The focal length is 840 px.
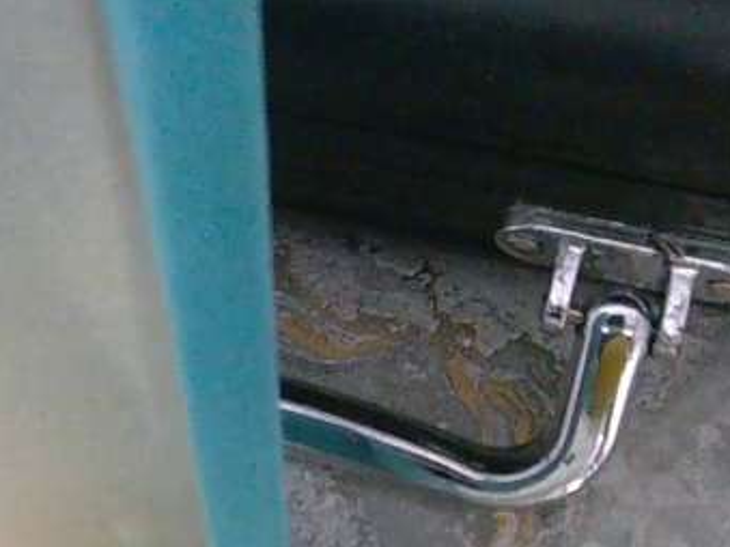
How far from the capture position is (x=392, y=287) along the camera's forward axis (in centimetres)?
15.2

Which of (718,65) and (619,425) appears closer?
(718,65)

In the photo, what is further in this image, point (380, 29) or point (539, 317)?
point (539, 317)

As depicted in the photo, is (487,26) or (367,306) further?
(367,306)

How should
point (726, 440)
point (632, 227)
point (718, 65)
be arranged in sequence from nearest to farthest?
point (718, 65)
point (632, 227)
point (726, 440)

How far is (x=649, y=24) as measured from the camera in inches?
3.71

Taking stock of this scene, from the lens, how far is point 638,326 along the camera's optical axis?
0.378ft

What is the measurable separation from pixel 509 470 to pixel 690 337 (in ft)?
0.137

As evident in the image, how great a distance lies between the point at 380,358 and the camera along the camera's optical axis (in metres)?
0.147

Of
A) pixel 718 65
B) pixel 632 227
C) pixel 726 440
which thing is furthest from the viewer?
pixel 726 440

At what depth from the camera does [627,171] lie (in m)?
0.105

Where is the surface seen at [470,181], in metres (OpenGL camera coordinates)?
(0.014, 0.012, -0.117)

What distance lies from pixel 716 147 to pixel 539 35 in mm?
24

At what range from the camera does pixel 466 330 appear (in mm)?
148

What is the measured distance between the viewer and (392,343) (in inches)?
5.83

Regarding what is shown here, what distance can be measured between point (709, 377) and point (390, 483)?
5.6 centimetres

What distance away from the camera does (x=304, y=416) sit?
0.438ft

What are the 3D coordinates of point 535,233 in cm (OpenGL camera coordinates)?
(2.3, 0.5, -11.9)

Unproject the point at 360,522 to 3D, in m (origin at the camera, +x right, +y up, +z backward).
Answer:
(-0.001, -0.041, -0.135)

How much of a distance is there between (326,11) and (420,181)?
0.028 meters

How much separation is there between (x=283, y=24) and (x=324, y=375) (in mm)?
64

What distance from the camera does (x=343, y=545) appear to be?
13.4 cm
